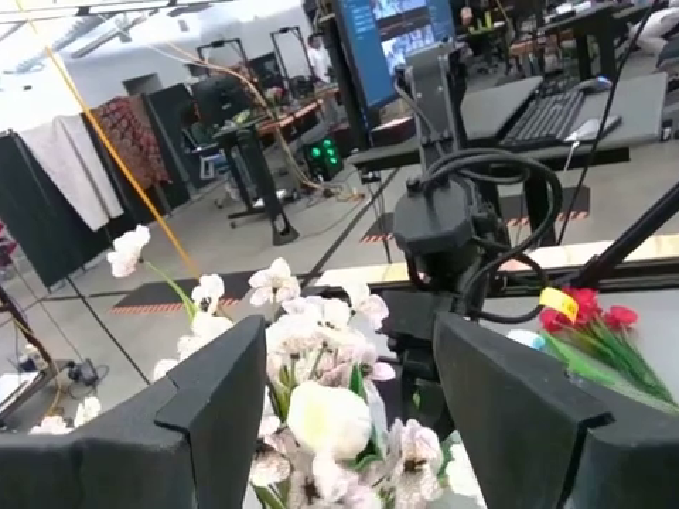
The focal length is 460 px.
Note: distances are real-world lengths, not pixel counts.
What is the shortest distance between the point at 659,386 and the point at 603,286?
0.216 meters

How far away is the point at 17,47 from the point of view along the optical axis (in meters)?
4.550

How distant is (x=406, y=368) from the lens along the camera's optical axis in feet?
1.186

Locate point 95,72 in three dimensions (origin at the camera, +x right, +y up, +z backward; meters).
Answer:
(-2.845, 2.120, -5.127)

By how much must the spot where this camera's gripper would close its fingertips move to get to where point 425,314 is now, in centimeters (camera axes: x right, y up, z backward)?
(5.9, -2.3, -22.7)

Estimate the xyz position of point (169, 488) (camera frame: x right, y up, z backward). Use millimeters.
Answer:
(-20, -27, -51)

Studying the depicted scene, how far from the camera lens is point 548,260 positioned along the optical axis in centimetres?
82.5

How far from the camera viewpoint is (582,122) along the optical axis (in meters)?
1.240

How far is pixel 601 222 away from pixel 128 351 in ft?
10.488

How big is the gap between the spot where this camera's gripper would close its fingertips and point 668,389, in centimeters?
56.6

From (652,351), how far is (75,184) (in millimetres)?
5759

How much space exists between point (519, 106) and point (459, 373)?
149.5 cm

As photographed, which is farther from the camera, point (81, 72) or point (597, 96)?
point (81, 72)

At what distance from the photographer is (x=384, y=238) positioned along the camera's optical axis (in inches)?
136.03

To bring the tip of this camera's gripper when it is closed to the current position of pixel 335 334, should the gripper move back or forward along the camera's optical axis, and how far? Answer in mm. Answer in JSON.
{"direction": "forward", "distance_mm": 124}

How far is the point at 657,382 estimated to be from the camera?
0.534 meters

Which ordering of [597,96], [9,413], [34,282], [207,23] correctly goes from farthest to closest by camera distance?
[207,23] → [34,282] → [9,413] → [597,96]

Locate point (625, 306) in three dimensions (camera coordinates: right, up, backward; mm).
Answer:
(400, -73, -670)

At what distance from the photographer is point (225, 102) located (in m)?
4.796

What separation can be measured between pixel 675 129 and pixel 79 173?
5.734 meters

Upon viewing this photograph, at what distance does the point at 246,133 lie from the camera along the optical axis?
432.2 cm

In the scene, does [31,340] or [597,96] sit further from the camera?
[31,340]

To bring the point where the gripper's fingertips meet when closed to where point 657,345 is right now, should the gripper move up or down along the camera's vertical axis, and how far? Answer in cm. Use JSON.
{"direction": "down", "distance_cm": 9.2}

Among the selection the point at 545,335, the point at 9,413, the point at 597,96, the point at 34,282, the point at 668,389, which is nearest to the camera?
the point at 668,389

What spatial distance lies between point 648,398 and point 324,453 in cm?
47.3

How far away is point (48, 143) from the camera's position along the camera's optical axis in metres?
4.891
